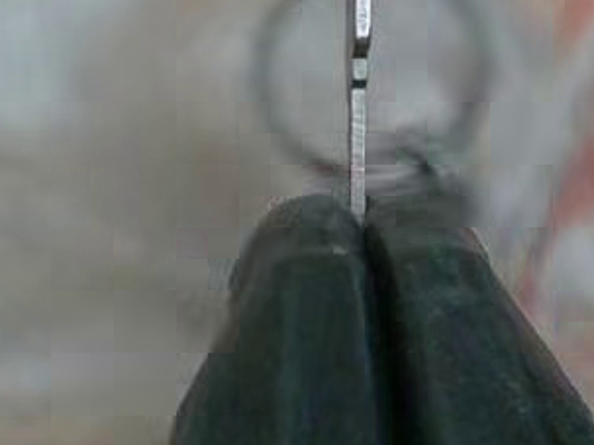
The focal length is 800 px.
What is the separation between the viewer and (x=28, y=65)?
0.546 ft

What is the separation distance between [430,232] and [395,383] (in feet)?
0.061

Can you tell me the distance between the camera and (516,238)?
0.267 meters

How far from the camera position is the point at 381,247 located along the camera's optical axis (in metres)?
0.077

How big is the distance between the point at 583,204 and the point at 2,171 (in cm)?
19.3

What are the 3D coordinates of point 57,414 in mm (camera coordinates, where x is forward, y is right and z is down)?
(216, -64, 51)

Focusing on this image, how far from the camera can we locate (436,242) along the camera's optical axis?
75 millimetres

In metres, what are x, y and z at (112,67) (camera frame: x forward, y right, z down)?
(0.175, -0.041, -0.035)

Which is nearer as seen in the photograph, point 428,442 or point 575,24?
point 428,442

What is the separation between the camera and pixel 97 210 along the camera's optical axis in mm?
190

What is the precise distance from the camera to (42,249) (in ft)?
0.621

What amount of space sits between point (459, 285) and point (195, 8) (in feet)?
0.409

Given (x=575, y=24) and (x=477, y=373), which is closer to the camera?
(x=477, y=373)

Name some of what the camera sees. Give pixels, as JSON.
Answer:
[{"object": "ring", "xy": [481, 63]}]

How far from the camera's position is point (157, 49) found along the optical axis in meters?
0.177

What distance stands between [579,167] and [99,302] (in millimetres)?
163

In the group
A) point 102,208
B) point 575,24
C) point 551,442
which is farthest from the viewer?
point 575,24

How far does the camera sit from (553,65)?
0.235 m
